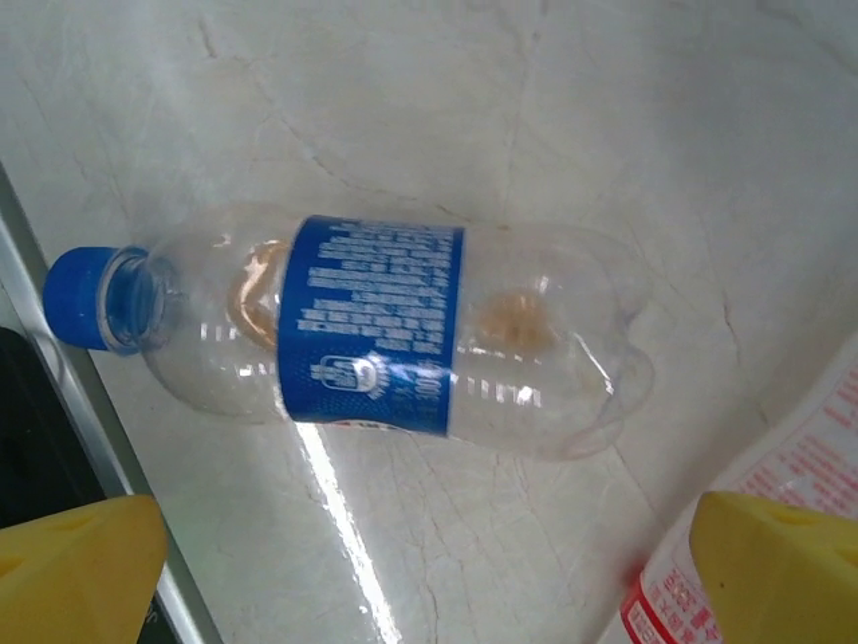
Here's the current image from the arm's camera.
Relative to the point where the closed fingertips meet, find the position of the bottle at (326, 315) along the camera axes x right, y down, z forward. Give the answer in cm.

[-2.2, -3.7, 2.7]

